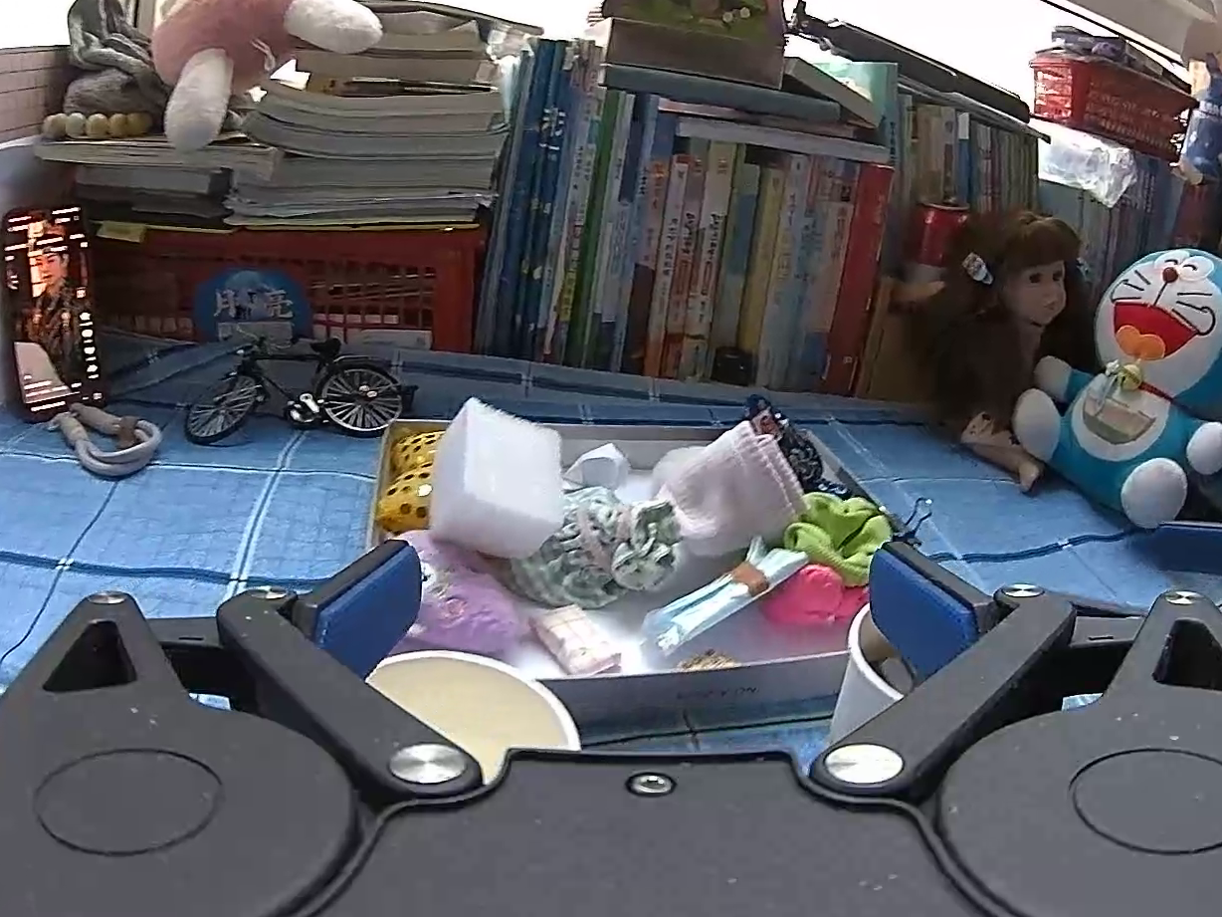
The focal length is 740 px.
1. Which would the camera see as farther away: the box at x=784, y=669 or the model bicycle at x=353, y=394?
model bicycle
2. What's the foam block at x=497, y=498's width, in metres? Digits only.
0.068
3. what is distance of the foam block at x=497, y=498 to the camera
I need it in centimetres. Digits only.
33.9
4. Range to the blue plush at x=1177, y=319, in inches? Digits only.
19.8
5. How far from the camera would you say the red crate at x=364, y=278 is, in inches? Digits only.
22.2
